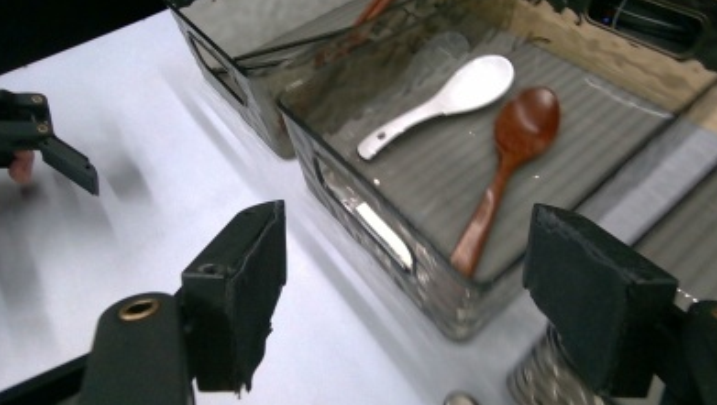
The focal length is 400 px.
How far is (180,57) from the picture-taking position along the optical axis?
1.314 ft

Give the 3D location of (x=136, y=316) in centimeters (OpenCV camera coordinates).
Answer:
(-3.5, 1.8, 6.3)

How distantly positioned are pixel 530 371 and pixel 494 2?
28.5 cm

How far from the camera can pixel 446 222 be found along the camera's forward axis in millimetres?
251

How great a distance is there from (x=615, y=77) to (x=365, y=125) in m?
0.204

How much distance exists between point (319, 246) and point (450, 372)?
0.345ft

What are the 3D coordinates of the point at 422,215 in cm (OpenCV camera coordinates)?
(4.1, 0.8, 25.6)

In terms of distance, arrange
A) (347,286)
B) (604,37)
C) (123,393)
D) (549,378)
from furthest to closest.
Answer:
(604,37) → (347,286) → (549,378) → (123,393)

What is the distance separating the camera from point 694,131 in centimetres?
26.8

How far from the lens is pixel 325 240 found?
0.255 meters

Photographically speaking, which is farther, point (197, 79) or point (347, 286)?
point (197, 79)

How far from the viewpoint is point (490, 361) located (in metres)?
0.201

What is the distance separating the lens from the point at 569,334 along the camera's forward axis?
0.081m

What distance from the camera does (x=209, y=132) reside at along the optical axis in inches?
12.92

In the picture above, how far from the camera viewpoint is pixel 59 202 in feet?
0.991

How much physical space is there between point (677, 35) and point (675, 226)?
5.47 inches

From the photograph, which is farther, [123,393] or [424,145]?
[424,145]

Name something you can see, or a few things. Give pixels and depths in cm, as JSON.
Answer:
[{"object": "white spoon", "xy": [442, 103], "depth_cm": 29.6}, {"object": "brown wooden spoon", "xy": [510, 165], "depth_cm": 25.5}]
